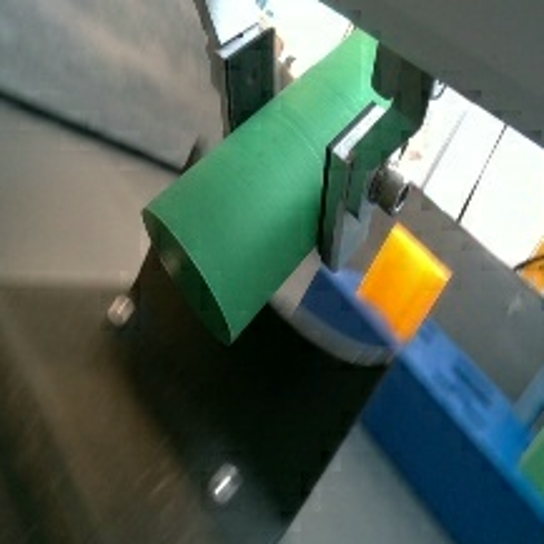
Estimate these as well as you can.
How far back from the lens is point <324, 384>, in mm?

154 millimetres

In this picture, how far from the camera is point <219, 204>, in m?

0.113 metres

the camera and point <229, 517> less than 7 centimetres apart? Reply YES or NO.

NO

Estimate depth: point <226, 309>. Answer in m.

0.111 metres

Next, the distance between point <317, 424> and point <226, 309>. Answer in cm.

6.5 centimetres

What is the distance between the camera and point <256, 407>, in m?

0.169 metres

